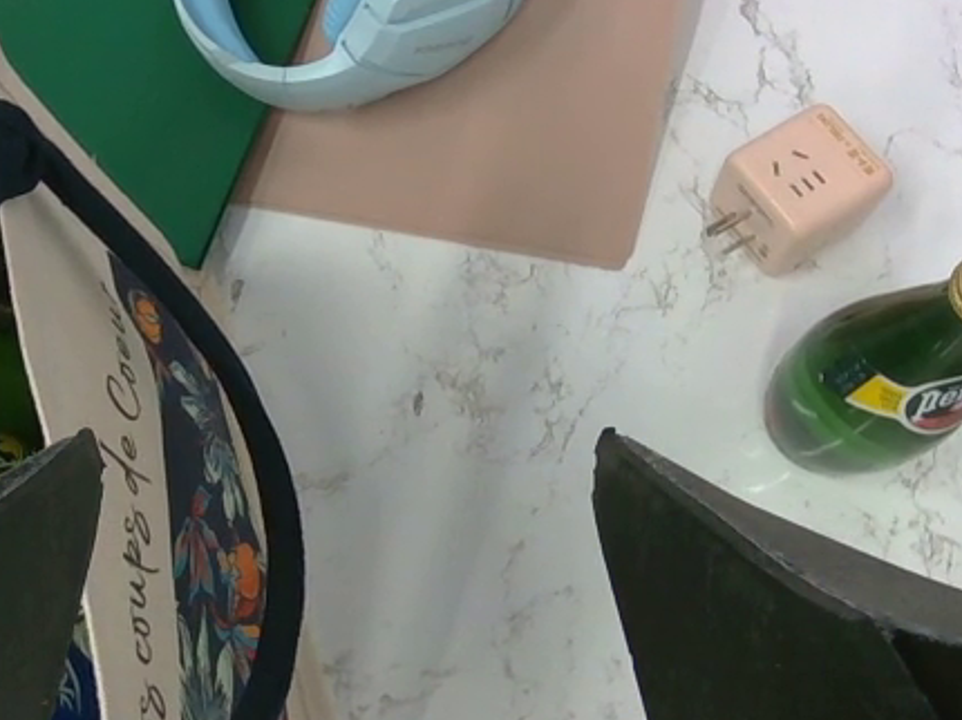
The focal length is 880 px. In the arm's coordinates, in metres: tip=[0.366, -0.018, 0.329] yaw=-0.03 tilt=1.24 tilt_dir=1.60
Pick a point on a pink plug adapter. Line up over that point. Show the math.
Pink plug adapter: at (799, 188)
Spot straight below the gripper: (453, 603)
Error right in the picture ≈ 0.178 m
Error up in the picture ≈ 0.181 m
Picture right, in the arm's axes = (cos(yaw), sin(yaw)) = (cos(-0.03), sin(-0.03)) = (1.000, -0.030)
Picture up, in the arm's axes = (-sin(yaw), cos(yaw)) = (0.030, 1.000)
Move = error right × picture right + error up × picture up = 0.178 × (1.000, -0.030) + 0.181 × (0.030, 1.000) = (0.183, 0.176) m
Goal = tip + move = (0.366, -0.018) + (0.183, 0.176) = (0.549, 0.158) m
Length of the move = √(0.183² + 0.176²) = 0.254 m
Already lined up (within 0.02 m)? 0.254 ≥ 0.02, so no
